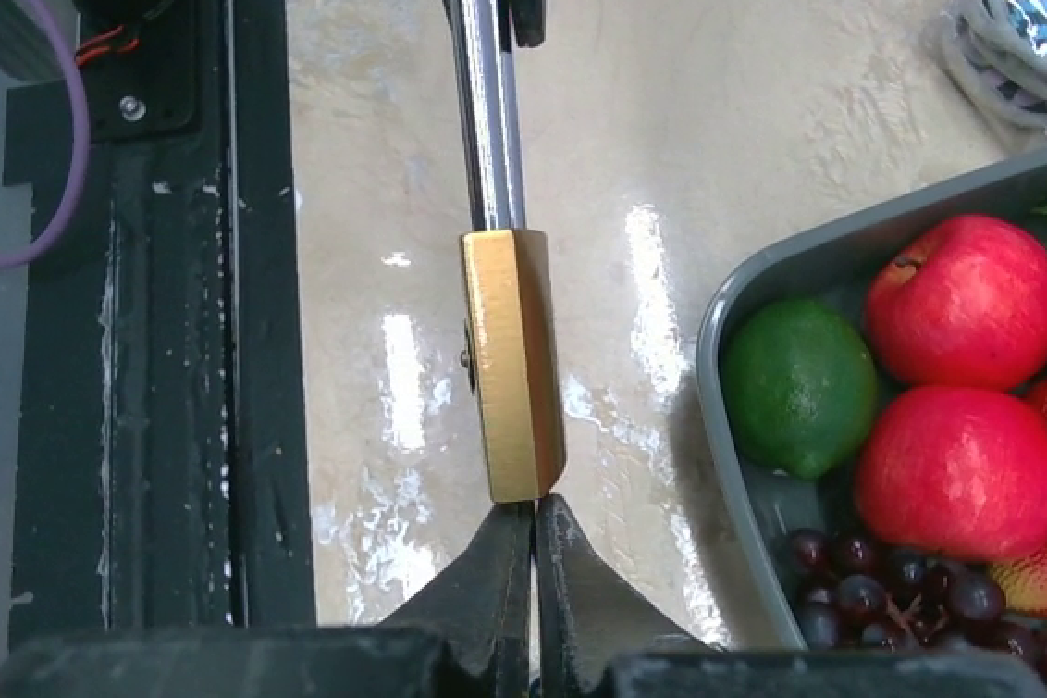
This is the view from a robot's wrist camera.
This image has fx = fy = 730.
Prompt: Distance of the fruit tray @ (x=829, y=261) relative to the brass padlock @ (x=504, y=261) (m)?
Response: approx. 0.258 m

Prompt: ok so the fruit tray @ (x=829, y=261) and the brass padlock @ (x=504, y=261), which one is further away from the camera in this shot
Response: the fruit tray

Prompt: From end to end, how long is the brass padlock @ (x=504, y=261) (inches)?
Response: approx. 1.8 in

